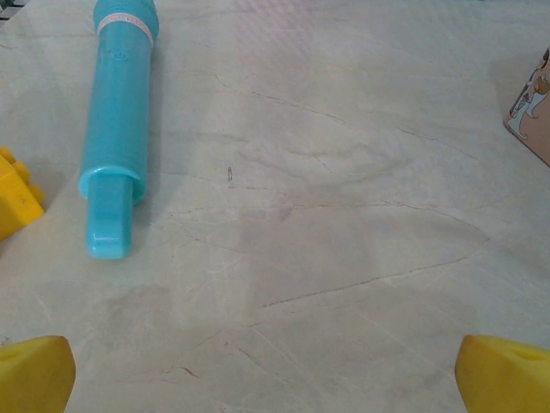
Aligning the TCP with the box at column 541, row 118 requires a shift to the right.
The fingertips would draw even with the box at column 541, row 118 after a forward move of 15.2cm.
In the gripper's frame, the box at column 541, row 118 sits relative to its pointing line, up or down, at 2.7cm up.
